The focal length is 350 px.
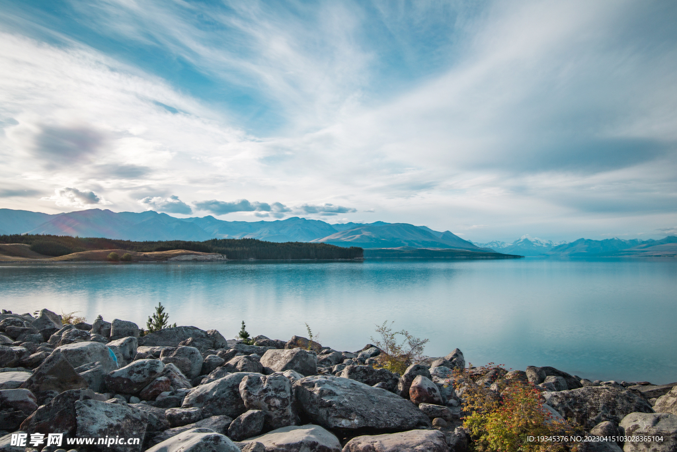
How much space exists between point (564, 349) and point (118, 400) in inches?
1063

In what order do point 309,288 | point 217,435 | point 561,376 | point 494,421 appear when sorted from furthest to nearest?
point 309,288
point 561,376
point 494,421
point 217,435

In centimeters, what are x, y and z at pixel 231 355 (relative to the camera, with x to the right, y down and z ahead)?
(-397, 477, 1294)

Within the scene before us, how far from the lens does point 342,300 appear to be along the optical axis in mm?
44062

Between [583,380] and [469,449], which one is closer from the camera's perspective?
[469,449]

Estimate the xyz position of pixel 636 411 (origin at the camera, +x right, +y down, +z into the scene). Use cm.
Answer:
(711, 443, 835)

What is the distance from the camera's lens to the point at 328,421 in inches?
293

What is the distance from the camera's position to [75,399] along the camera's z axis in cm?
592

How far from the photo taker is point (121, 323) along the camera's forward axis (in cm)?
1655

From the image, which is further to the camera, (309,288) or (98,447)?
(309,288)

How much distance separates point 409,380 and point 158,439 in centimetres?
635

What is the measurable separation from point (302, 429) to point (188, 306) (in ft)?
117

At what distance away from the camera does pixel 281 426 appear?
23.4 feet

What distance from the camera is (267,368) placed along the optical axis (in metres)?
10.8

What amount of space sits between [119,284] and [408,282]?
5060 centimetres

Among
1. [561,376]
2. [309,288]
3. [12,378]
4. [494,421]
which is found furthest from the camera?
[309,288]

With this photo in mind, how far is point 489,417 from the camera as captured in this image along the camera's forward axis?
647 cm

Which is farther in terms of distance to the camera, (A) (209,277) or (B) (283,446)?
(A) (209,277)

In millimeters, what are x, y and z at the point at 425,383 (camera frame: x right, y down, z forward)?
(2278, 4123, 9172)

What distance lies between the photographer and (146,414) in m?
6.46

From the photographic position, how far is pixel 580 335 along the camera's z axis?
27.8 metres

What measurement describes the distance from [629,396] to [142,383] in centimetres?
1186

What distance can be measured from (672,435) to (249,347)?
1323cm
